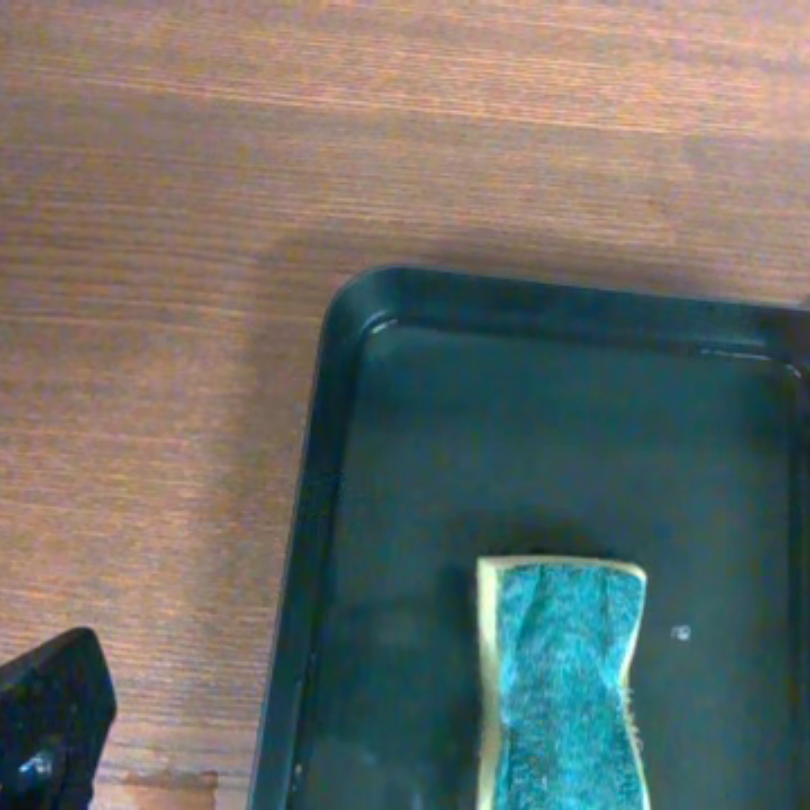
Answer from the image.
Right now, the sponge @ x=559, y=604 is 14.5 cm from the gripper tips.
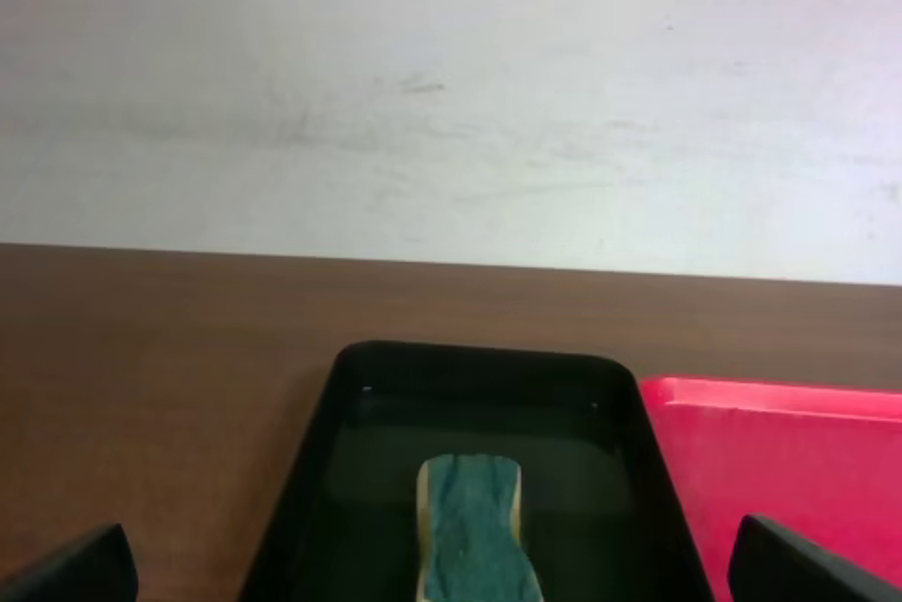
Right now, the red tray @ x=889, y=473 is 39.1 cm from the gripper tips.
